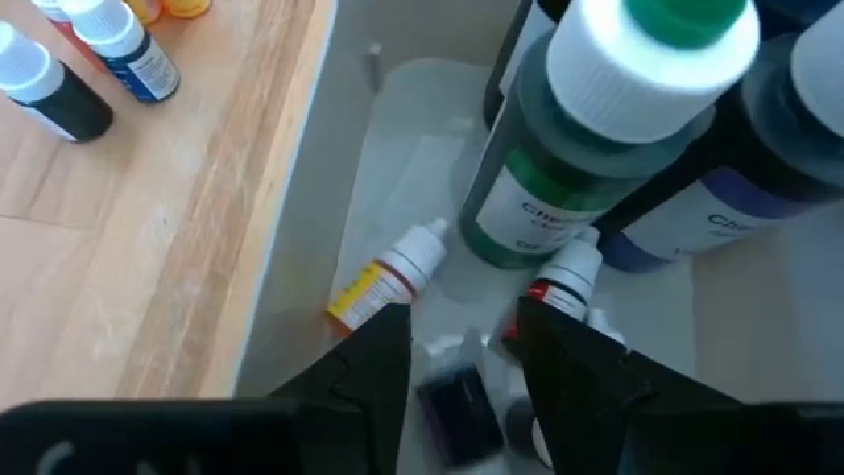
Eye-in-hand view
| offset from gripper axis to the white cap at pixel (634,85) | right: 0.020 m, up: 0.055 m |
| three-part end effector move to the small white-capped bottle at pixel (393,277) | left: 0.020 m, up: 0.001 m, forward: 0.019 m |
